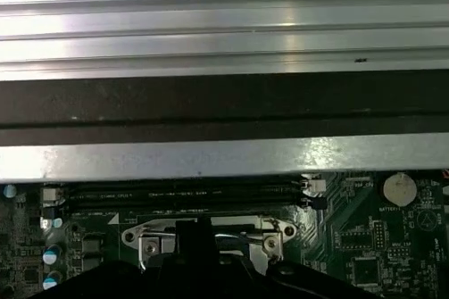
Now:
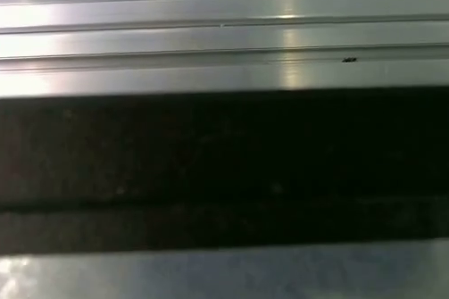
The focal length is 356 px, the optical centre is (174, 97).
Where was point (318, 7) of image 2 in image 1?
[333, 15]
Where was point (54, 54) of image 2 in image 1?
[110, 54]
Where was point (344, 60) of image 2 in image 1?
[356, 60]
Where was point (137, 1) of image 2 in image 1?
[180, 10]
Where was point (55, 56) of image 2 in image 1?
[112, 56]
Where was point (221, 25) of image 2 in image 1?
[252, 30]
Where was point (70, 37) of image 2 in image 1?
[125, 39]
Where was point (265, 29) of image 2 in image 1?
[288, 33]
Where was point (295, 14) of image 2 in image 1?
[313, 21]
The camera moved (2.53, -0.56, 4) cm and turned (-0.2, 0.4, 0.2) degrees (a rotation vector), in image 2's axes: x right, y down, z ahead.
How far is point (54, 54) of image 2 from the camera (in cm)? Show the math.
Same point in image 1: (110, 54)
Lens distortion: small
With the camera's turn undone = (110, 54) rotated by (0.2, -0.4, -0.2) degrees = (107, 53)
Parallax in x = 107 - 54 = 53 px
Pixels from centre = 107 - 174 = -67 px
Depth = (focal length × move right - pixels from centre × move ahead) / parallax = (356 × 2.53 - (-67) × 4) / 53 = (900.68 - (-268)) / 53 = 1168.68 / 53 = 22.1 cm
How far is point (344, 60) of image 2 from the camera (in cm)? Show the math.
Same point in image 1: (356, 60)
Lens distortion: small
With the camera's turn undone = (356, 60) rotated by (0.2, -0.4, -0.2) degrees = (353, 58)
Parallax in x = 353 - 344 = 9 px, too small to triangulate
Estimated depth ≈ 21.3 cm
